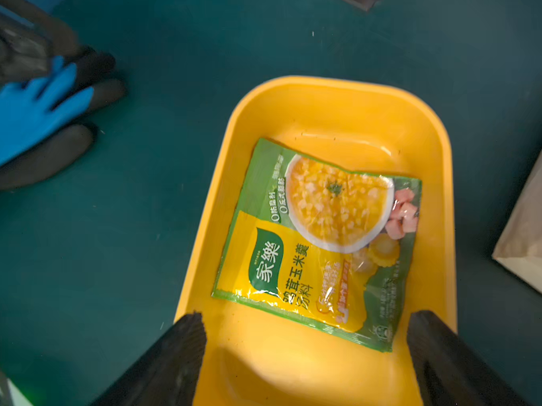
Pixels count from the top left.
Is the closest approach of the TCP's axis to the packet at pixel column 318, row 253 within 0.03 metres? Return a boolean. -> False
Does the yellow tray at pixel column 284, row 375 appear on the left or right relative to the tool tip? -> Left.
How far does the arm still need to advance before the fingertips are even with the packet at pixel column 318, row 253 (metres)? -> Approx. 0.114 metres.
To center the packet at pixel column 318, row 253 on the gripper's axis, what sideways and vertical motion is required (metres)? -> Right by 0.014 metres / down by 0.061 metres.
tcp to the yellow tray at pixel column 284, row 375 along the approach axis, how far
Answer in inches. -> Approx. 2.4 inches.
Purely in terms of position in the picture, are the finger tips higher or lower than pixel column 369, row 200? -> Lower.
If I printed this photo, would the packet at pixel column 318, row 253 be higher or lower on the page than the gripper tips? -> Higher.
